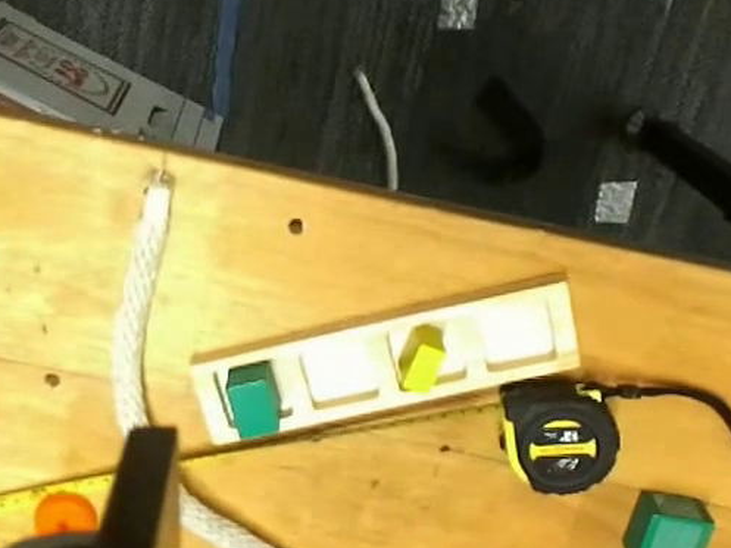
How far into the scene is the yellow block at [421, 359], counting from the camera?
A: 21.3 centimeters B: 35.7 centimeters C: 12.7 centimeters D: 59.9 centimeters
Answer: D
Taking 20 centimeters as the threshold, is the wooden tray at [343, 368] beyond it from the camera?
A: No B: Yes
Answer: B
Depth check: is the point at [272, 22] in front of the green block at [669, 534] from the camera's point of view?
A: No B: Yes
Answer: A
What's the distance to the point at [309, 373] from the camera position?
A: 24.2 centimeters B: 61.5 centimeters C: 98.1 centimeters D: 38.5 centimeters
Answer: B
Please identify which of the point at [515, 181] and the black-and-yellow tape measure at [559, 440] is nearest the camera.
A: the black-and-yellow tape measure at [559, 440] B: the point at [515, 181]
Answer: A
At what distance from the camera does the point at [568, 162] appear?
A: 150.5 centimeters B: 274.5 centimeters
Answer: A
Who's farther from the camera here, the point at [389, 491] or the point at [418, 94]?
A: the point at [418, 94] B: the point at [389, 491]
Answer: A
